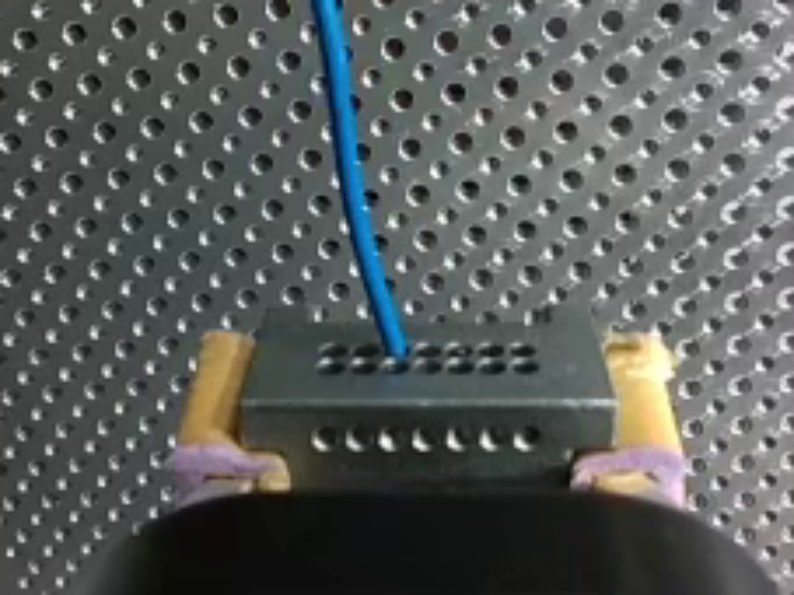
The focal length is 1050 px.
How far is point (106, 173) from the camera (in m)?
0.424
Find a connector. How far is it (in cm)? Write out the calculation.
Pixel: (424, 414)
Edge pixels: (239, 401), (610, 396)
Size in the image = √((610 - 239)² + (401 - 396)²) = 371 px
Real size ≈ 3.9 cm
Depth = focal length × real size / size in the image = 1050 × 3.9 / 371 = 11.0 cm
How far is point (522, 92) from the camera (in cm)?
39.1
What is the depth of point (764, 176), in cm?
39.6
